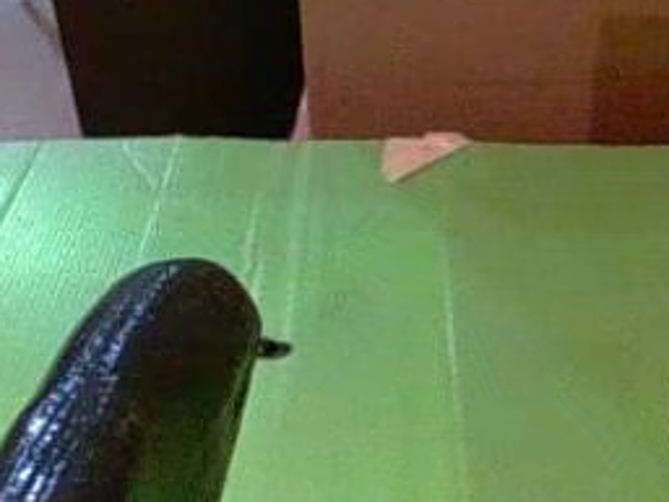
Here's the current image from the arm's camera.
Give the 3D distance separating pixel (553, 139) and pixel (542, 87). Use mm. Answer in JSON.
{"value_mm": 29}
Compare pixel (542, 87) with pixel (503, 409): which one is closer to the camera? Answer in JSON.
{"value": "pixel (503, 409)"}
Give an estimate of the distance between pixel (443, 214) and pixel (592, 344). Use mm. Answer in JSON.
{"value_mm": 98}
